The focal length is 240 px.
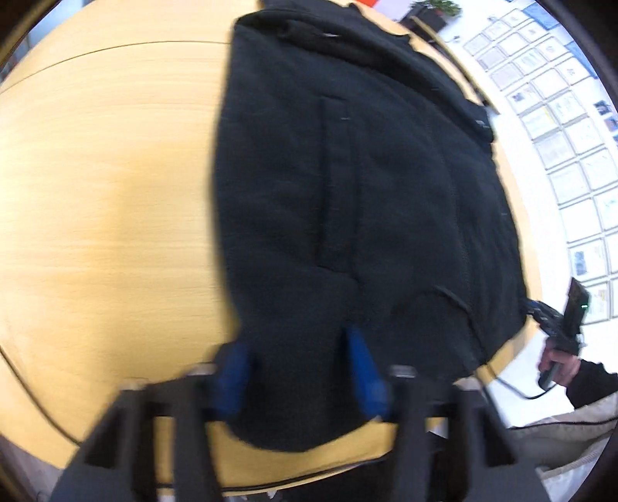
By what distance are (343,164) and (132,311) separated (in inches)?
6.35

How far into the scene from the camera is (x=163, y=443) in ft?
0.301

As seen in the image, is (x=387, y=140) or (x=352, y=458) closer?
(x=352, y=458)

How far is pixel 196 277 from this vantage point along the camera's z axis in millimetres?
125

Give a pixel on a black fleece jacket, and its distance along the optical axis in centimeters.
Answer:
(367, 201), 15.3 centimeters

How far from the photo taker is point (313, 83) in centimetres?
15.7

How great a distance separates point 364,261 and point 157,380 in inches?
5.68

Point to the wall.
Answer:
(571, 115)

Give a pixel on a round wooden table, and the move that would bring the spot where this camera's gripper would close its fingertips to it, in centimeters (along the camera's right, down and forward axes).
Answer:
(107,201), offset (-11.9, -7.3, -2.3)

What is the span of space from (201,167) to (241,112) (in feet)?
0.157

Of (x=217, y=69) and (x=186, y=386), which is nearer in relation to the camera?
(x=186, y=386)

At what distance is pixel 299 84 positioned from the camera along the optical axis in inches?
6.04

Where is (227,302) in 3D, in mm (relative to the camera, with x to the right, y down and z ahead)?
(-40, 22, 125)

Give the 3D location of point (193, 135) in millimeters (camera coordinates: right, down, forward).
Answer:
(-74, -88, 136)

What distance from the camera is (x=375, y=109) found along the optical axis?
0.608 ft

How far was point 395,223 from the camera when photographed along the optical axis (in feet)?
0.520

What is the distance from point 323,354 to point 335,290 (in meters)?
0.037

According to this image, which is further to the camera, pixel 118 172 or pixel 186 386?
pixel 118 172

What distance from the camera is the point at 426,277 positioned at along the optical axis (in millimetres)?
183

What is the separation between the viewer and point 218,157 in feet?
0.438
